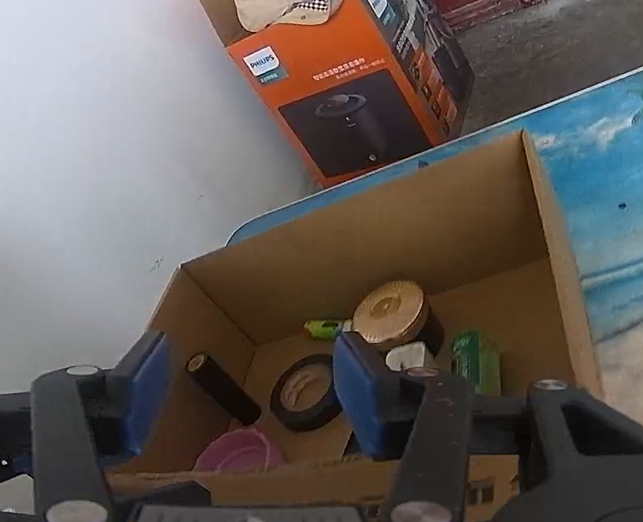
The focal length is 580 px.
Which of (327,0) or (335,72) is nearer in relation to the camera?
(327,0)

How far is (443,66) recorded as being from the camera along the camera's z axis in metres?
1.58

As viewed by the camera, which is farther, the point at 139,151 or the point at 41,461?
the point at 139,151

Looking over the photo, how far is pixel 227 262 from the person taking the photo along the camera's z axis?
1.623 feet

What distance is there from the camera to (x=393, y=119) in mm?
1487

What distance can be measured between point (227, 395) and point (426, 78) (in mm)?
1234

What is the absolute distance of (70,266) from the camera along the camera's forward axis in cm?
110.7

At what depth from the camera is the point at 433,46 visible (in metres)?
1.56

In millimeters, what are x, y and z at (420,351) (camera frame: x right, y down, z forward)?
(65, 59, 375)

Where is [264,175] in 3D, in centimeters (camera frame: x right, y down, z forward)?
(-16.3, -24.8, 167.7)

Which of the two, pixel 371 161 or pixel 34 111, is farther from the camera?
pixel 371 161

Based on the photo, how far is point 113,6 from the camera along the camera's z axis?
1312mm

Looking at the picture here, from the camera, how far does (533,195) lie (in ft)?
1.33

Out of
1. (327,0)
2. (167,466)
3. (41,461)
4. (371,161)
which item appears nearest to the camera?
(41,461)

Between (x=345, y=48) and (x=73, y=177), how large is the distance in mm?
717

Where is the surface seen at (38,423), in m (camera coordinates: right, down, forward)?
(-0.039, 0.024, 0.074)

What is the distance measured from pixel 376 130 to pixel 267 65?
339 mm

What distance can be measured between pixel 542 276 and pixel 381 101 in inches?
43.96

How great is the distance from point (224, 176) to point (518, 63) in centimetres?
97.3

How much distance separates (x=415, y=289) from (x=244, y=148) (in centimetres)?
127.9

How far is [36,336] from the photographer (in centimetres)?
101.3

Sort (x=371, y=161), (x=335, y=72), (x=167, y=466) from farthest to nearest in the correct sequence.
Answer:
(x=371, y=161), (x=335, y=72), (x=167, y=466)

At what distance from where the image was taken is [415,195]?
1.385 feet
